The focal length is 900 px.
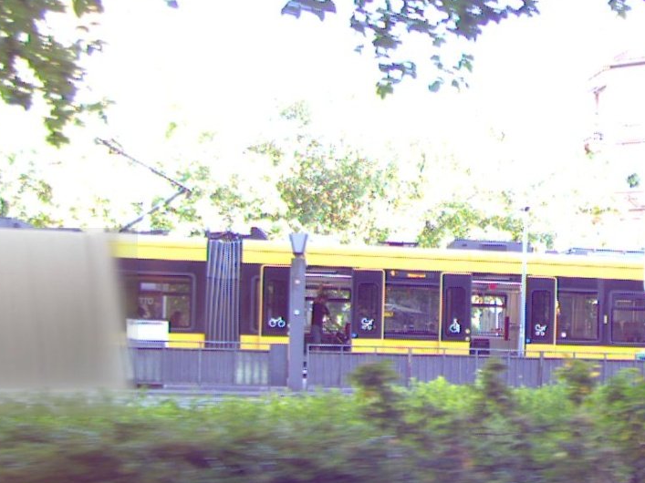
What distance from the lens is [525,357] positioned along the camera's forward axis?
18830 millimetres

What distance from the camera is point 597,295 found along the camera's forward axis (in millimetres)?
21092

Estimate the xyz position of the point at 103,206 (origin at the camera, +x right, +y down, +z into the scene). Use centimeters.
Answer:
(-840, -120, 3798)

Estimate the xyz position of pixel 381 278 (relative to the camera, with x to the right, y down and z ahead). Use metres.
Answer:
(1.39, 0.83, 21.19)

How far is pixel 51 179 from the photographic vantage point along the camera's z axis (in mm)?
36315

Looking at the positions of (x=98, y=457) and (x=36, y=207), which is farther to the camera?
(x=36, y=207)

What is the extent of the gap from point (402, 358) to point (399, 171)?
1549cm

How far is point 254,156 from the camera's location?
39.1 metres

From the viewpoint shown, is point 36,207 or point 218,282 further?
point 36,207

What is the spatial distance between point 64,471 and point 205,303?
1690cm

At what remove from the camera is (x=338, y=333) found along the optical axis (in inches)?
911

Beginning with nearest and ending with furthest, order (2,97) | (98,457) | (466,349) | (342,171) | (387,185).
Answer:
(98,457)
(2,97)
(466,349)
(387,185)
(342,171)

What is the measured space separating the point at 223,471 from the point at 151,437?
41 cm

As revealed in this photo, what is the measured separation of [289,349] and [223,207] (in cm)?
1904

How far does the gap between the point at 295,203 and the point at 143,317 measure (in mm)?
19821

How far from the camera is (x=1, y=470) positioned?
431 centimetres

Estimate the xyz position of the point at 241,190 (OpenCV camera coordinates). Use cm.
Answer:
(-296, -182, 3600)

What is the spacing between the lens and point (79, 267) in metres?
19.6

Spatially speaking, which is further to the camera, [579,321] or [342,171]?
[342,171]

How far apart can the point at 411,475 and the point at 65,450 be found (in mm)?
1673

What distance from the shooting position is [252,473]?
187 inches

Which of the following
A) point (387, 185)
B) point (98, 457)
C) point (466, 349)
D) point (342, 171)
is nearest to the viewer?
point (98, 457)

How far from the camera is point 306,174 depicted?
37.3 meters
